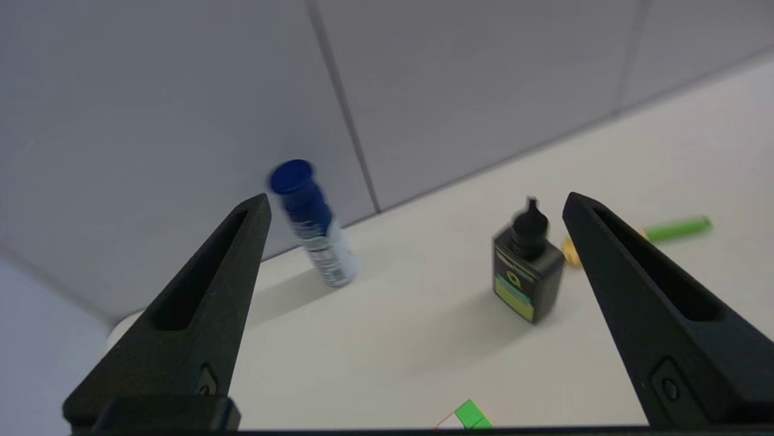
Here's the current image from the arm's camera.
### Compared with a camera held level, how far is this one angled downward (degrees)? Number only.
46

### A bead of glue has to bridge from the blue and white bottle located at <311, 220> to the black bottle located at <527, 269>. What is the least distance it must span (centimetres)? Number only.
17.0

